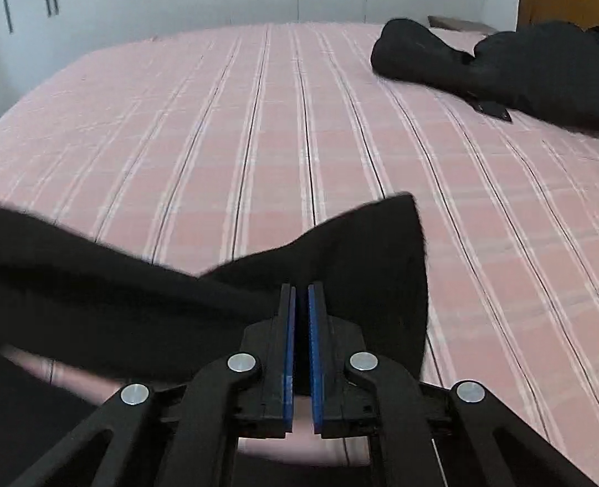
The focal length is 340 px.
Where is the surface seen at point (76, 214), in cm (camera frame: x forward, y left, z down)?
(36.3, 27.8, -3.0)

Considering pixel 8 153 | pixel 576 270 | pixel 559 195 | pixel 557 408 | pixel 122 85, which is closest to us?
pixel 557 408

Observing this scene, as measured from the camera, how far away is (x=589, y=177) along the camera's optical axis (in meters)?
0.403

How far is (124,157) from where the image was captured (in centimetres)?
44.5

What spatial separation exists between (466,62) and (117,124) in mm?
678

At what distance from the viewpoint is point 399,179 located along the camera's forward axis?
394 mm

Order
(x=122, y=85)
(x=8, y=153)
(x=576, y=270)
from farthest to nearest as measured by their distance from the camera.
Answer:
(x=122, y=85) > (x=8, y=153) > (x=576, y=270)

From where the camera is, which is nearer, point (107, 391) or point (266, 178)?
point (107, 391)

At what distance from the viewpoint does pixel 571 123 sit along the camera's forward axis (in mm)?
490

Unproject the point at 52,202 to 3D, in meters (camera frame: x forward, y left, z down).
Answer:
(0.381, 0.337, -0.047)

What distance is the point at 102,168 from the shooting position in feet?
1.403

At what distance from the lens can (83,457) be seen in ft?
0.172

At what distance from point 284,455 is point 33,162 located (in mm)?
592

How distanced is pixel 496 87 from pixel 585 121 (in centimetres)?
20.5

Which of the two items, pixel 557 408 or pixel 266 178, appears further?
pixel 266 178

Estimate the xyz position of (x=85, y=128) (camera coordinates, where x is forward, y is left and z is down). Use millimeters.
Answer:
(523, 398, -203)

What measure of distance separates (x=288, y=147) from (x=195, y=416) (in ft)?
1.353

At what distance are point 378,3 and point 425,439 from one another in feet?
6.063

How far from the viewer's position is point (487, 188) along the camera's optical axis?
1.260 feet

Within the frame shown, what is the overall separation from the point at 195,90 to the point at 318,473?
0.640 meters

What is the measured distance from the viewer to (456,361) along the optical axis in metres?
0.244

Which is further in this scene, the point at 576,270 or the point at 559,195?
the point at 559,195

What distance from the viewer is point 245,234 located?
1.118 ft
